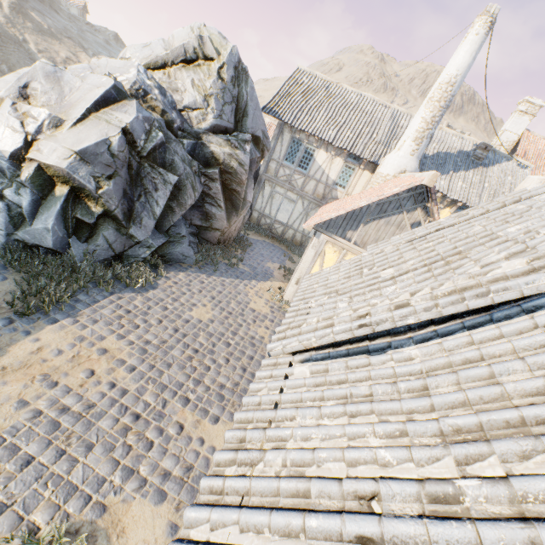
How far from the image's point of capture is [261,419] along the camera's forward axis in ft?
7.33

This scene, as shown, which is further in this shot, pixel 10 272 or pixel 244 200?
pixel 244 200

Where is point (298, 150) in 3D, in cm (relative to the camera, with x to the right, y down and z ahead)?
(137, -645, 1439)

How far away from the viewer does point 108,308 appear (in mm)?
6691

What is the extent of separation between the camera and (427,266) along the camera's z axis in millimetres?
3568

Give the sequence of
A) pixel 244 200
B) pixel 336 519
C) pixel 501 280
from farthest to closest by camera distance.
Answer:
pixel 244 200 → pixel 501 280 → pixel 336 519

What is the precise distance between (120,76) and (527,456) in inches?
465

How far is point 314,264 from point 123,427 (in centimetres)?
696

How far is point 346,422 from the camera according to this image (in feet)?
6.42

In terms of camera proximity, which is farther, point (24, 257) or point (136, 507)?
point (24, 257)

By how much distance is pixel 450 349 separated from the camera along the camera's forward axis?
219cm

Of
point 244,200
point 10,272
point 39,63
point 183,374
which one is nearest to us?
point 183,374

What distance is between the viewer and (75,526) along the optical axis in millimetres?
3473

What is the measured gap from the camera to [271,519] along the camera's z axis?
1.46 metres

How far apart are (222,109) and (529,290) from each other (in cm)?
1066

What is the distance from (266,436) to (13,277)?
748 cm

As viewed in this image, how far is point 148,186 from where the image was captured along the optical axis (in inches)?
330

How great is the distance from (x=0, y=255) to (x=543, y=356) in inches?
379

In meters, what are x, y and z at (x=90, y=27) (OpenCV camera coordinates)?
(-43.08, -58.01, 64.56)

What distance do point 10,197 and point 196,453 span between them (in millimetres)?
7625

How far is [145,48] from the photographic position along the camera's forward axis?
10.4m

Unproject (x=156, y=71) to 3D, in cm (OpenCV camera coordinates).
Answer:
(-431, -746, 1009)

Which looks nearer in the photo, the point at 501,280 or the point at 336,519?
the point at 336,519
